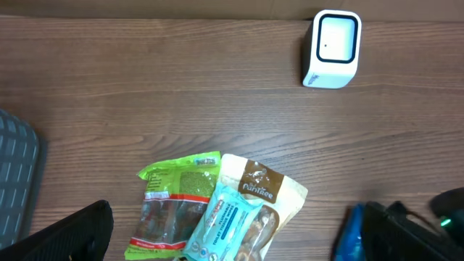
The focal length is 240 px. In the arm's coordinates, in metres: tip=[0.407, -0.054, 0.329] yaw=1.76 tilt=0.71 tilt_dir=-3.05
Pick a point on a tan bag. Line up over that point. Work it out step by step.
Tan bag: at (245, 175)
Going straight down, the gripper lands at: (217, 198)
Error right in the image: about 0.048 m
Error up in the image: about 0.039 m
Image right, in the arm's axes = (cos(yaw), sin(yaw)) = (cos(1.76), sin(1.76)) = (-0.188, 0.982)
Image up, in the arm's axes = (-sin(yaw), cos(yaw)) = (-0.982, -0.188)
Move = error right * image right + error up * image up = 0.048 * (-0.188, 0.982) + 0.039 * (-0.982, -0.188) = (-0.047, 0.040) m
Goal = tip + move = (0.407, -0.054) + (-0.047, 0.040) = (0.360, -0.014) m
Distance to move = sqrt((-0.047)^2 + 0.040^2) = 0.062 m
Lined up to begin with (within 0.02 m)? 0.062 >= 0.02, so no
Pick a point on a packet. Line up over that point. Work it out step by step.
Packet: at (213, 245)
Going straight down, the gripper lands at: (217, 198)
Error right in the image: about -0.005 m
Error up in the image: about -0.065 m
Image right, in the arm's axes = (cos(yaw), sin(yaw)) = (cos(1.76), sin(1.76)) = (-0.188, 0.982)
Image up, in the arm's axes = (-sin(yaw), cos(yaw)) = (-0.982, -0.188)
Move = error right * image right + error up * image up = -0.005 * (-0.188, 0.982) + (-0.065) * (-0.982, -0.188) = (0.065, 0.007) m
Goal = tip + move = (0.407, -0.054) + (0.065, 0.007) = (0.472, -0.047) m
Distance to move = sqrt(0.065^2 + 0.007^2) = 0.065 m
Lined up to begin with (within 0.02 m)? 0.065 >= 0.02, so no
